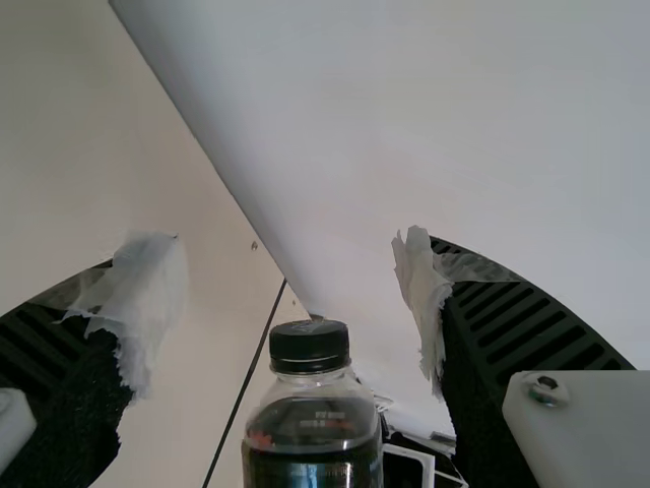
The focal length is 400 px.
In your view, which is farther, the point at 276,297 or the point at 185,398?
the point at 276,297

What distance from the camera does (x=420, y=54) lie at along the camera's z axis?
343 millimetres

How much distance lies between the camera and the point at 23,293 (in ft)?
0.978

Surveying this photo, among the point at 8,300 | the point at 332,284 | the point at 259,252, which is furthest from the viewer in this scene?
the point at 332,284

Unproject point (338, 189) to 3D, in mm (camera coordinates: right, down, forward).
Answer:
(19, -67, 556)

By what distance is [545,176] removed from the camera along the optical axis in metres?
0.418

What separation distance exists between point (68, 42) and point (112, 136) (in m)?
0.076

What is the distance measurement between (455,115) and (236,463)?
0.697 m

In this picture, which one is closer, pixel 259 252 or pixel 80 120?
pixel 80 120

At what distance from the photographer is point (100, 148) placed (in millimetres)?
330

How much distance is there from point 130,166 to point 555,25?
0.369m

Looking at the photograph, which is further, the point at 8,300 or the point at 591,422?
the point at 8,300

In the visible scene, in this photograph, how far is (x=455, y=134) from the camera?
40.7cm

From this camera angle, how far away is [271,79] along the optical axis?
1.359ft

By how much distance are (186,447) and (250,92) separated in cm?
48.3

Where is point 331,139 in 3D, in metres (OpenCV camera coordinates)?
(0.008, -0.116, 0.471)

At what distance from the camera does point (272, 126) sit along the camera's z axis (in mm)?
480

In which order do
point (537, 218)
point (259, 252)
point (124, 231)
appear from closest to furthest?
point (124, 231) → point (537, 218) → point (259, 252)

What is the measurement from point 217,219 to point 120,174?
0.163 meters

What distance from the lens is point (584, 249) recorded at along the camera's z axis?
0.500m

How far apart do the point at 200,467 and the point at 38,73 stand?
22.40 inches

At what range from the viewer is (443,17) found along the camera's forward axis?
12.23 inches

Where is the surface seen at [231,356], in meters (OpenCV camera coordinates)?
(-0.146, 0.184, 0.615)
